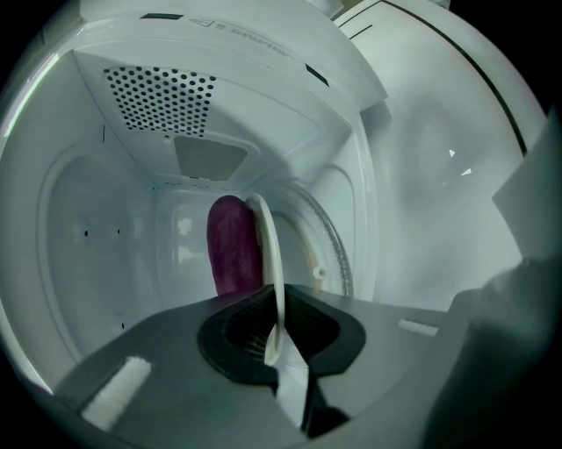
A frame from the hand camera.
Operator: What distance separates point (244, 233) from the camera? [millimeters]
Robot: 123 millimeters
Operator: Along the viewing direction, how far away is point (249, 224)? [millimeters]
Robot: 127 millimeters
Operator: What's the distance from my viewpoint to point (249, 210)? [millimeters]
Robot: 131 millimeters
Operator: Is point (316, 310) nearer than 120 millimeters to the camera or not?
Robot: yes
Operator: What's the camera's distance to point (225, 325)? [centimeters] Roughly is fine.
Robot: 5 centimeters
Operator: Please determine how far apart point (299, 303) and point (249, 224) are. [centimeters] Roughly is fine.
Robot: 8 centimeters
